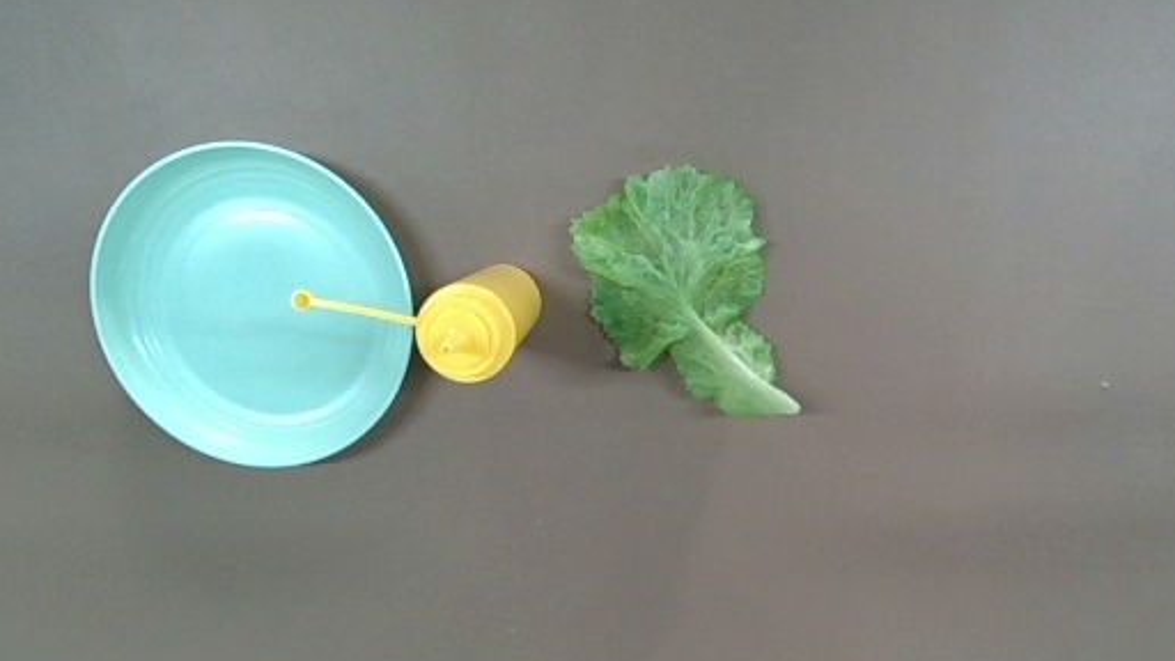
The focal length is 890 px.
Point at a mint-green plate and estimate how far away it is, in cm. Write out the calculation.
Pixel: (223, 230)
Edge pixels: (131, 183), (373, 424)
Apparent span = √((373 - 131)² + (424 - 183)²) = 342 px
Physical span ≈ 19.9 cm
Depth = focal length × physical span / apparent span = 890 × 19.9 / 342 = 51.8 cm
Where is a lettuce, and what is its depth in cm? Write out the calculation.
Pixel: (666, 249)
Edge pixels: (653, 173), (700, 397)
Apparent span = √((700 - 653)² + (397 - 173)²) = 229 px
Physical span ≈ 13.9 cm
Depth = focal length × physical span / apparent span = 890 × 13.9 / 229 = 54.0 cm
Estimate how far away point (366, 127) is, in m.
0.538
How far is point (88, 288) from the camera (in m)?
0.563
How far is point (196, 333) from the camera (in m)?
0.563
